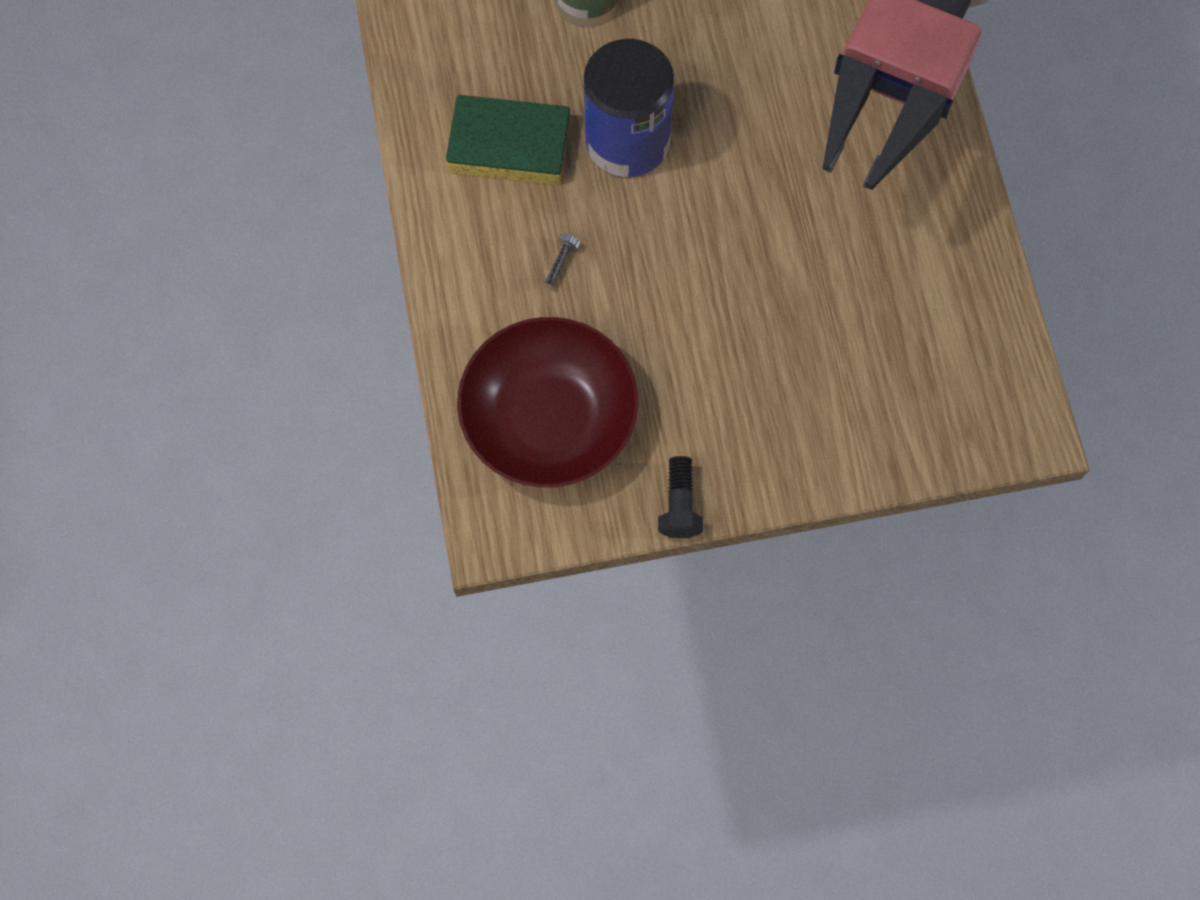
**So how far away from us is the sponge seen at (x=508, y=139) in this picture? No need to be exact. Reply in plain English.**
In camera coordinates, the sponge seen at (x=508, y=139) has a depth of 5ft.

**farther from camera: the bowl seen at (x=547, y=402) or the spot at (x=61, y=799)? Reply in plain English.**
Comparing the spot at (x=61, y=799) and the bowl seen at (x=547, y=402), the more distant object is the spot at (x=61, y=799).

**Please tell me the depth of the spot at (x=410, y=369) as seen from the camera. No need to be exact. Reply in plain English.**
The depth of the spot at (x=410, y=369) is 7ft.

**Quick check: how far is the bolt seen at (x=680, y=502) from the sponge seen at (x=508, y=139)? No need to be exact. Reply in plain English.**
The actual distance between the bolt seen at (x=680, y=502) and the sponge seen at (x=508, y=139) is close to 1ft.

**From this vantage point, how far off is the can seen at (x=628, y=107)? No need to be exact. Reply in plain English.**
The distance between the lens and the can seen at (x=628, y=107) is 4ft.

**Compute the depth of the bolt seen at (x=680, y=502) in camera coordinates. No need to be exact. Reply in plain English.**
In this image, the depth of the bolt seen at (x=680, y=502) is roughly 4ft.

